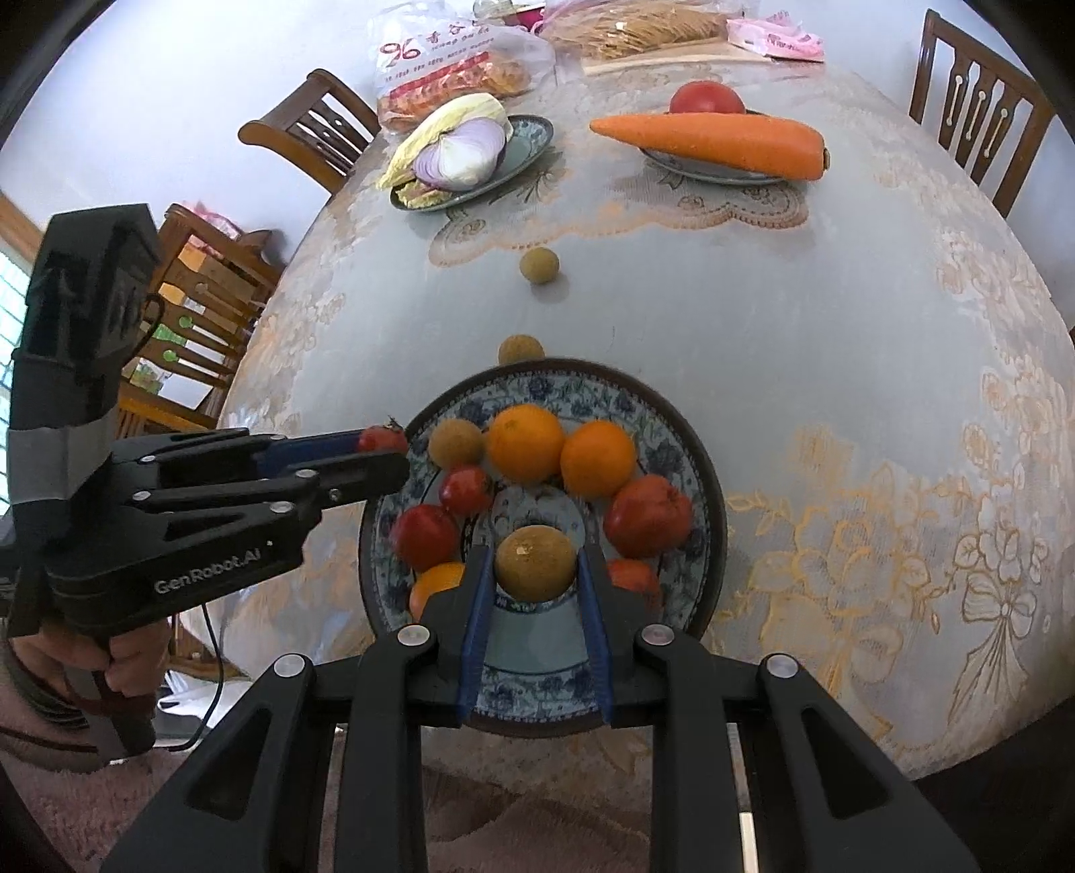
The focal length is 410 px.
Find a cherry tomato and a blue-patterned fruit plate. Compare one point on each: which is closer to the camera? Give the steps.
Cherry tomato: at (468, 486), depth ≈ 18.7 cm
Blue-patterned fruit plate: at (535, 677), depth ≈ 16.2 cm
Compare the depths: 16.2 < 18.7
Closer to the camera: blue-patterned fruit plate
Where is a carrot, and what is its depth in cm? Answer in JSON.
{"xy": [763, 144], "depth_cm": 18.0}
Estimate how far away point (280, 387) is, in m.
0.318
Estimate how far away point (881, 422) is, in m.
0.155
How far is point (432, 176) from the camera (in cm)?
29.1
